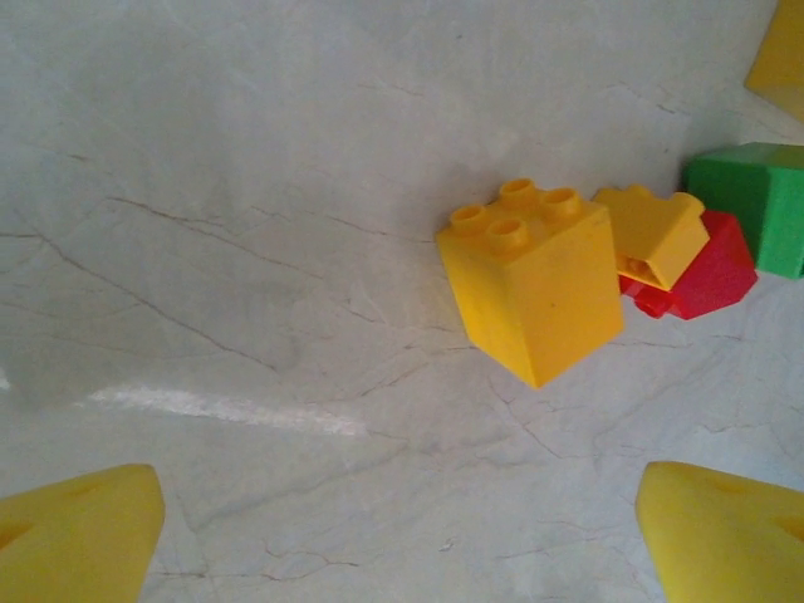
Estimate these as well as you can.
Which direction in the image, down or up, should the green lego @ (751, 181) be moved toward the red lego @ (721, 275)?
down
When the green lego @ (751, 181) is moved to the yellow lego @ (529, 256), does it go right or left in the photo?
left
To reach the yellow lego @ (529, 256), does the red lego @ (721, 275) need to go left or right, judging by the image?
left
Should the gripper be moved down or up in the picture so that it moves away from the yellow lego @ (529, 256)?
down
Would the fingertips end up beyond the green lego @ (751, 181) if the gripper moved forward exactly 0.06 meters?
no
